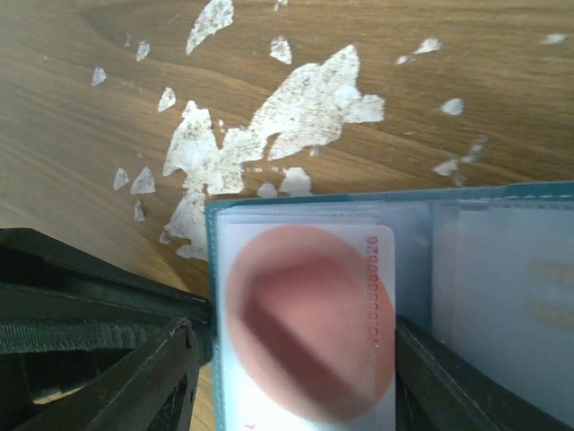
If the end effector should aim straight at the red-and-white credit card at column 305, row 305, what in-plane move is needed? Report lengths in centimeters.
=> About 0.4 cm to the right and 0.7 cm up.
How far is it, along the gripper's heading, from the fingertips to the red-and-white credit card at column 305, row 305? Report lengths in centimeters.
=> Close to 0.5 cm.
